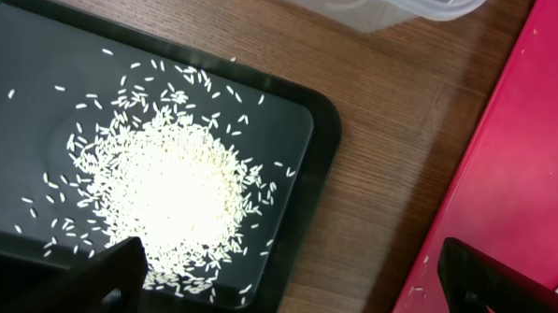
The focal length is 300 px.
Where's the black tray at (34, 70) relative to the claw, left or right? It's left for the black tray at (34, 70).
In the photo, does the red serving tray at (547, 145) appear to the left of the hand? no
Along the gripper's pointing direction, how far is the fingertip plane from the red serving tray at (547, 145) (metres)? 0.141 metres.
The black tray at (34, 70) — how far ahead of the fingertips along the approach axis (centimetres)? I'd say 12.1 centimetres.
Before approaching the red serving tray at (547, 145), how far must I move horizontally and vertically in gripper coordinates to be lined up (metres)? Move the gripper 0.198 metres right and 0.030 metres down.
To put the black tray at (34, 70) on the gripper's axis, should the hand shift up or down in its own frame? In gripper coordinates, pointing straight at the black tray at (34, 70) requires the gripper to move up.
